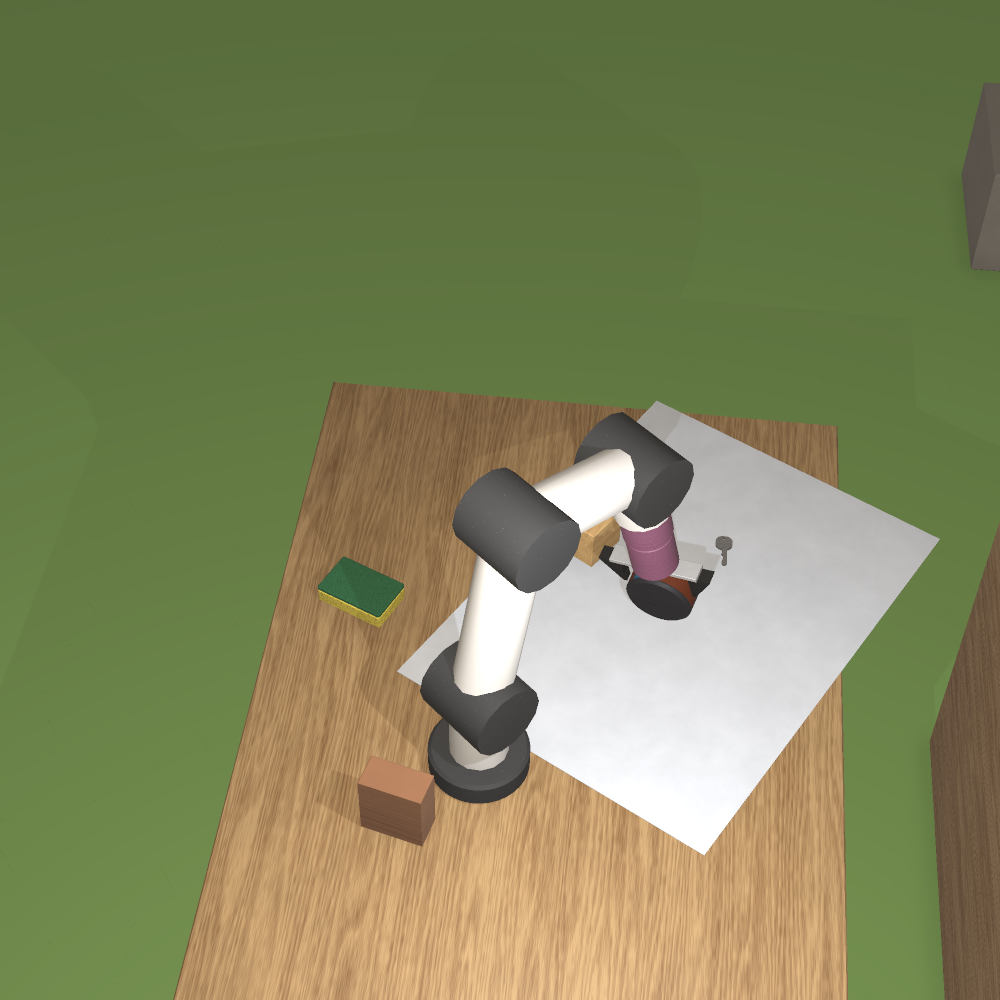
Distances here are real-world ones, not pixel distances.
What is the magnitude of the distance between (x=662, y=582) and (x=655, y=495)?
0.212 metres

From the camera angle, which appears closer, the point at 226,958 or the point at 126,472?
the point at 226,958

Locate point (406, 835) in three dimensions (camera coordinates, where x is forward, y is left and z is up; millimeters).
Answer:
(2050, 107, -383)

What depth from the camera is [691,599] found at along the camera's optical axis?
2.185 meters

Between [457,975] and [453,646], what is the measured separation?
1.181ft

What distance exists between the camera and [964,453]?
3526 mm

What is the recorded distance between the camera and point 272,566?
3.307m

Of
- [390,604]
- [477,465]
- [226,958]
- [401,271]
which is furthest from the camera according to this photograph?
[401,271]

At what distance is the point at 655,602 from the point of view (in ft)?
7.233

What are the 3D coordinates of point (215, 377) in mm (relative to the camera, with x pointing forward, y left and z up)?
(3650, 578, 249)

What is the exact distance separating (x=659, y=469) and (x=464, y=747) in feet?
1.297

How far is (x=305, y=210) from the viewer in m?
4.024

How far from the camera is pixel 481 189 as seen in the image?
408.3 cm

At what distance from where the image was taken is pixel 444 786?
6.864ft

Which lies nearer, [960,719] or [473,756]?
[473,756]

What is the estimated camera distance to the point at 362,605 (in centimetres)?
226.4

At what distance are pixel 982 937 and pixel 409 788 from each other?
97.1cm
